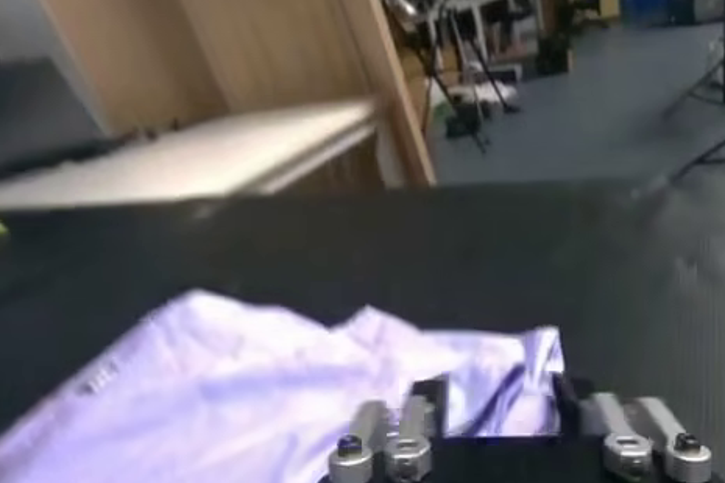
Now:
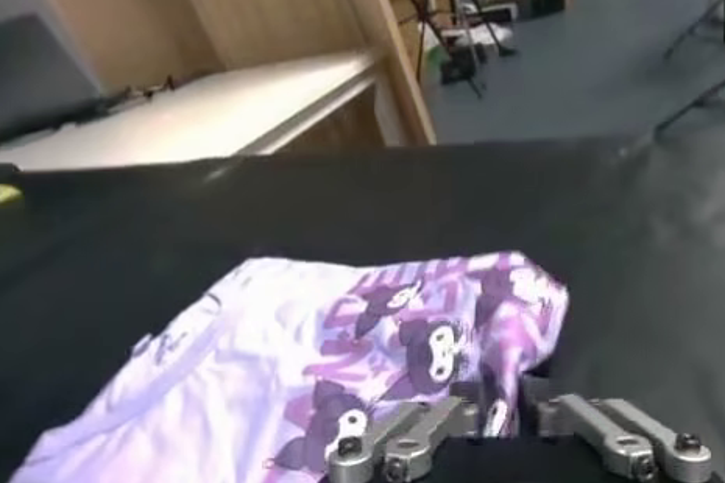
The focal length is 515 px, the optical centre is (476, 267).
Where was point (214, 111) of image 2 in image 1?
[215, 152]
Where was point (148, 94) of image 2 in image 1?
[151, 135]
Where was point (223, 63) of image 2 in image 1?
[229, 107]
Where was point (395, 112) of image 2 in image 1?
[397, 160]
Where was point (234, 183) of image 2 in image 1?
[226, 218]
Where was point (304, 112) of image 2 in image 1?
[305, 155]
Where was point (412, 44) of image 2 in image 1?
[418, 98]
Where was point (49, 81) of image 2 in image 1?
[55, 121]
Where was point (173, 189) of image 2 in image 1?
[161, 225]
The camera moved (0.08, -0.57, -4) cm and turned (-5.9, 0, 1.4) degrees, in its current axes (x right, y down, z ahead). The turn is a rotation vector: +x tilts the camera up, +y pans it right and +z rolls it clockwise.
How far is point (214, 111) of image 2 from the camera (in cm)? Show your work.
In image 1: (215, 152)
Lens distortion: small
Without the rotation = (215, 152) rotated by (5.9, 0, -1.4) degrees = (204, 102)
Parallax in x = 204 - 214 = -10 px
Pixels from centre = 204 - 476 = -272 px
Depth = (focal length * move right - pixels from centre * move ahead) / parallax = (515 * 0.08 - (-272) * (-4)) / (-10) = (41.2 - 1088) / (-10) = -1046.8 / (-10) = 104.7 cm
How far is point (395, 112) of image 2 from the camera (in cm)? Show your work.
In image 1: (397, 160)
Lens distortion: small
Without the rotation = (397, 160) rotated by (5.9, 0, -1.4) degrees = (392, 105)
Parallax in y = 105 - 112 = -7 px, too small to triangulate
Estimated depth ~ 126.0 cm
